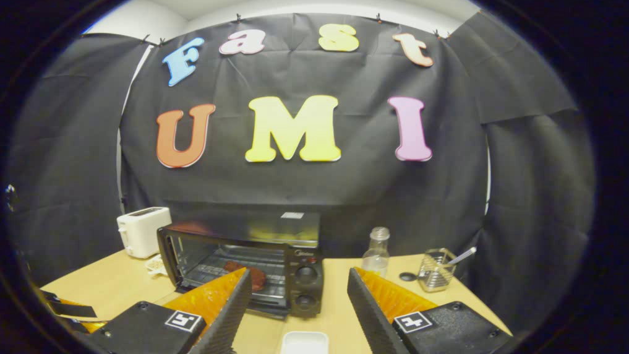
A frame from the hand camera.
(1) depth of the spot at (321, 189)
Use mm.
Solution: 712 millimetres.
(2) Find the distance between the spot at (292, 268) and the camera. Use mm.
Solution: 307 millimetres.
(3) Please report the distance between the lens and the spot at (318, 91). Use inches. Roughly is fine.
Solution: 29 inches.
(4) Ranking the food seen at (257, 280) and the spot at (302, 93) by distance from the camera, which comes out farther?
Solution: The spot at (302, 93).
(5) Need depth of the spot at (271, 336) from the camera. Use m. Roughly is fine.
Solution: 0.25 metres.
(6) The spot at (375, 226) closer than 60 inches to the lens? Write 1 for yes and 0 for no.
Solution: 1
